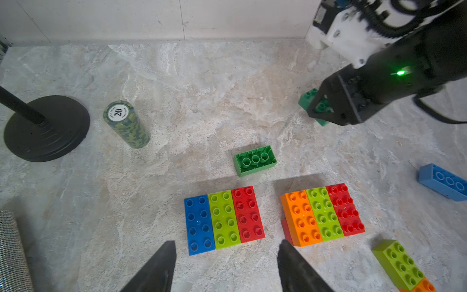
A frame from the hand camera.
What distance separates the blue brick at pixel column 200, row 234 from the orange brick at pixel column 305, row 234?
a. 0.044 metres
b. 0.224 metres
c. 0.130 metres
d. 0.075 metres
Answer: c.
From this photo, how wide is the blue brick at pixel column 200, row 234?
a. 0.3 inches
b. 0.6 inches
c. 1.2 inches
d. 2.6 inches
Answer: c.
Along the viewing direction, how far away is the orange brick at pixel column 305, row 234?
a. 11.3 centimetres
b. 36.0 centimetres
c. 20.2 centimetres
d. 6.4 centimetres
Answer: c.
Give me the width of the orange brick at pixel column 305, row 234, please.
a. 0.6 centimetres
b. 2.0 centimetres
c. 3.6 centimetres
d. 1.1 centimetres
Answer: c.
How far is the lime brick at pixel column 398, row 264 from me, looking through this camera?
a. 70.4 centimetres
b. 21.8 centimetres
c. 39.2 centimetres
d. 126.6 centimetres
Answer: b.
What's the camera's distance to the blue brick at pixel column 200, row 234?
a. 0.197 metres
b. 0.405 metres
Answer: a.
